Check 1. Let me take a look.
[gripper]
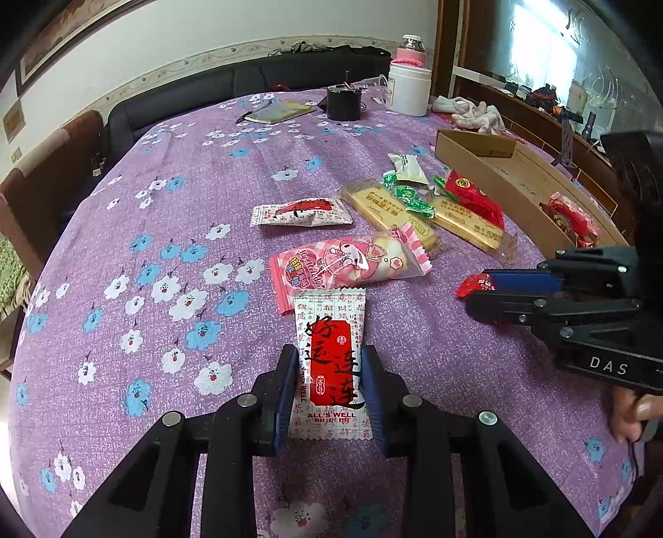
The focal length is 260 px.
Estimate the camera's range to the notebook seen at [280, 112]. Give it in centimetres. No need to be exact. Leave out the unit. 37
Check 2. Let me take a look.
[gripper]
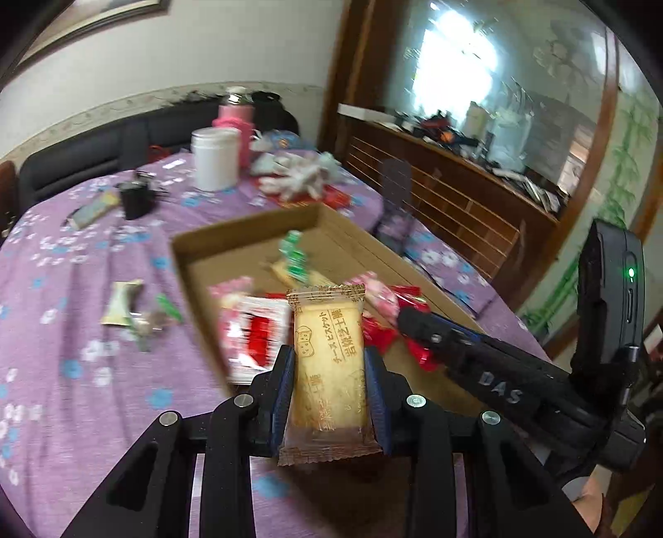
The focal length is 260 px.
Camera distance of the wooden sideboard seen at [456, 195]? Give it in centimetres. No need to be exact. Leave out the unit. 81
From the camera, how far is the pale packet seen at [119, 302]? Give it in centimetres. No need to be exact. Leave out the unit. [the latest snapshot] 18
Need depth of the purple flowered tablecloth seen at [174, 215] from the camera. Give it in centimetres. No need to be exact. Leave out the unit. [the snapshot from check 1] 20
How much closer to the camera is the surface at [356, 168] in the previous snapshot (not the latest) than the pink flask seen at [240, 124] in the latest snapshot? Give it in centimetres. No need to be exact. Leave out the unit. 17
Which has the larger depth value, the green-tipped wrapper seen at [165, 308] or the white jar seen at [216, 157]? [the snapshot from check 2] white jar
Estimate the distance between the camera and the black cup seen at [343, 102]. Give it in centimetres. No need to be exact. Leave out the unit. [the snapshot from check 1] 33
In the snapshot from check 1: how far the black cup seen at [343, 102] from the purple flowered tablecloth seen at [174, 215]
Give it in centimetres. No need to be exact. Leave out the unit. 31
